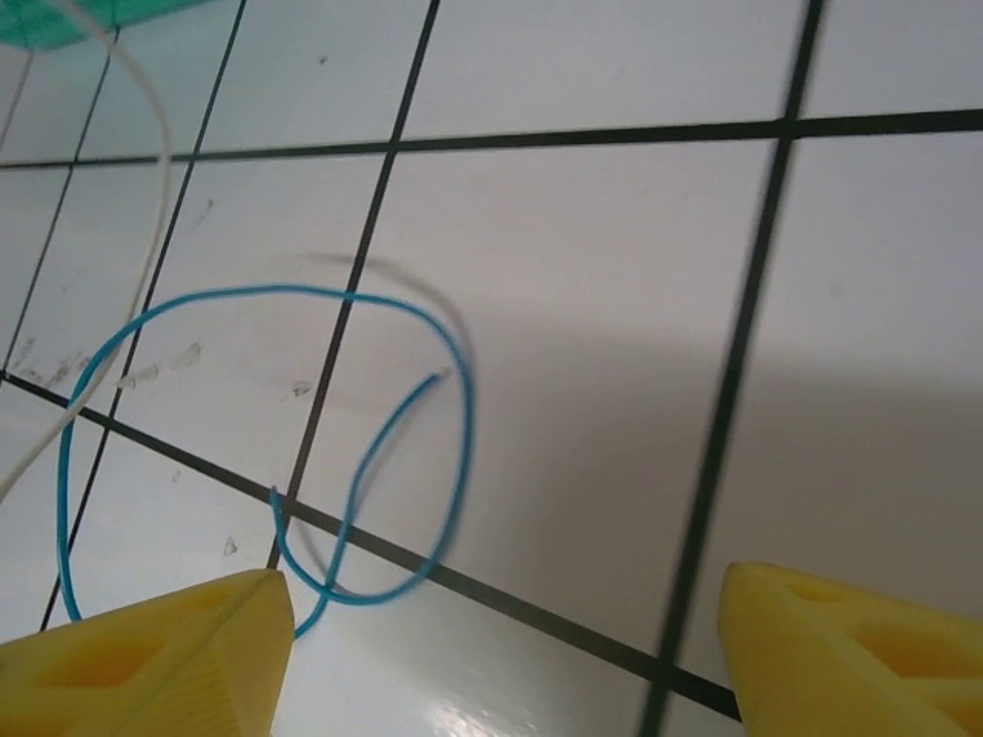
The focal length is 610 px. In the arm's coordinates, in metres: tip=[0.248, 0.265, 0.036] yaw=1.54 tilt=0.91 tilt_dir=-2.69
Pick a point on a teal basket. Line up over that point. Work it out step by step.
Teal basket: at (33, 29)
Spot straight below the gripper: (573, 592)
Gap right in the image ≈ -0.256 m
Gap up in the image ≈ 0.257 m
Image right, in the arm's axes = (cos(yaw), sin(yaw)) = (cos(1.54), sin(1.54)) = (0.031, 1.000)
Image up, in the arm's axes = (-sin(yaw), cos(yaw)) = (-1.000, 0.031)
Move = gap right × image right + gap up × image up = -0.256 × (0.031, 1.000) + 0.257 × (-1.000, 0.031) = (-0.265, -0.248) m
Target = tip + move = (0.248, 0.265) + (-0.265, -0.248) = (-0.017, 0.017) m
Length of the move = √((-0.265)² + (-0.248)²) = 0.363 m
Lined up already (within 0.02 m)? 0.363 ≥ 0.02, so no
